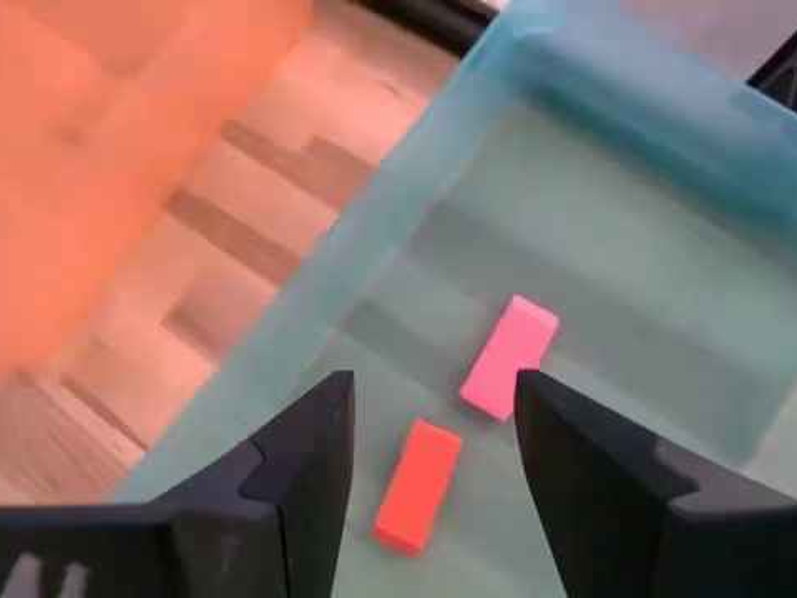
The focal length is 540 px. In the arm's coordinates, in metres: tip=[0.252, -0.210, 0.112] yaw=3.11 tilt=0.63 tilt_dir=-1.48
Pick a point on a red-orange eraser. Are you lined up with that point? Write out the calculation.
Red-orange eraser: at (415, 484)
Spot straight below the gripper: (443, 419)
Error right in the picture ≈ -0.011 m
Error up in the picture ≈ -0.025 m
Picture right, in the arm's axes = (cos(yaw), sin(yaw)) = (cos(3.11), sin(3.11)) = (-1.000, 0.032)
Picture up, in the arm's axes = (-sin(yaw), cos(yaw)) = (-0.032, -1.000)
Move = error right × picture right + error up × picture up = -0.011 × (-1.000, 0.032) + (-0.025) × (-0.032, -1.000) = (0.012, 0.025) m
Goal = tip + move = (0.252, -0.210) + (0.012, 0.025) = (0.264, -0.185) m
Length of the move = √(0.012² + 0.025²) = 0.028 m
Lined up (within 0.02 m)? 0.028 ≥ 0.02, so no
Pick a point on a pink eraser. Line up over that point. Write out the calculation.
Pink eraser: at (508, 356)
Spot straight below the gripper: (443, 419)
Error right in the picture ≈ 0.028 m
Error up in the picture ≈ 0.026 m
Picture right, in the arm's axes = (cos(yaw), sin(yaw)) = (cos(3.11), sin(3.11)) = (-1.000, 0.032)
Picture up, in the arm's axes = (-sin(yaw), cos(yaw)) = (-0.032, -1.000)
Move = error right × picture right + error up × picture up = 0.028 × (-1.000, 0.032) + 0.026 × (-0.032, -1.000) = (-0.029, -0.025) m
Goal = tip + move = (0.252, -0.210) + (-0.029, -0.025) = (0.223, -0.235) m
Length of the move = √((-0.029)² + (-0.025)²) = 0.038 m
Already lined up (within 0.02 m)? 0.038 ≥ 0.02, so no
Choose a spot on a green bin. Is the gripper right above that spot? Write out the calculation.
Green bin: at (679, 123)
Spot straight below the gripper: (443, 419)
Error right in the picture ≈ 0.096 m
Error up in the picture ≈ 0.112 m
Picture right, in the arm's axes = (cos(yaw), sin(yaw)) = (cos(3.11), sin(3.11)) = (-1.000, 0.032)
Picture up, in the arm's axes = (-sin(yaw), cos(yaw)) = (-0.032, -1.000)
Move = error right × picture right + error up × picture up = 0.096 × (-1.000, 0.032) + 0.112 × (-0.032, -1.000) = (-0.100, -0.109) m
Goal = tip + move = (0.252, -0.210) + (-0.100, -0.109) = (0.152, -0.319) m
Length of the move = √((-0.100)² + (-0.109)²) = 0.148 m
Lined up (within 0.02 m)? 0.148 ≥ 0.02, so no
